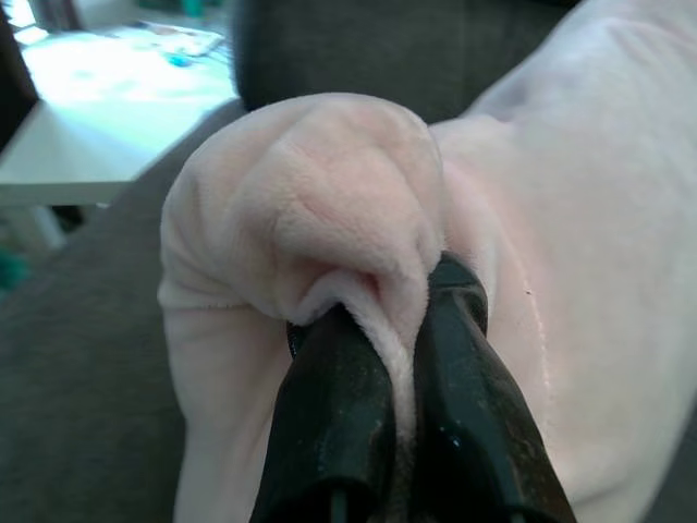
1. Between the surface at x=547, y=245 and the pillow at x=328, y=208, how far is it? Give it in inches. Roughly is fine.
3 inches
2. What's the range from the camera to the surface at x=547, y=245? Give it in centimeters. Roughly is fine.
12 centimeters
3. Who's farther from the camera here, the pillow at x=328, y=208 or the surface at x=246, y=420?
the surface at x=246, y=420
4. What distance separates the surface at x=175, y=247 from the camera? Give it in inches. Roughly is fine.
4 inches
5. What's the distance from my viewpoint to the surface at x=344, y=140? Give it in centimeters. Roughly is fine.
7 centimeters
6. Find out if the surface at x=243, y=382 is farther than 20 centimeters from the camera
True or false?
false
